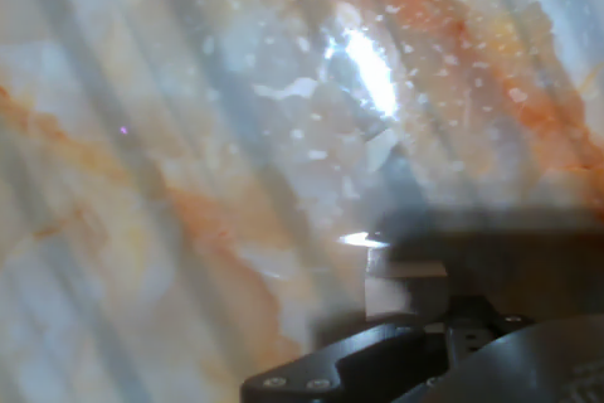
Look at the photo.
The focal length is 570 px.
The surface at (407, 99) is 0 cm above the counter.
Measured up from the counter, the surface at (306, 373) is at 11 cm.
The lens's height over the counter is 22 cm.
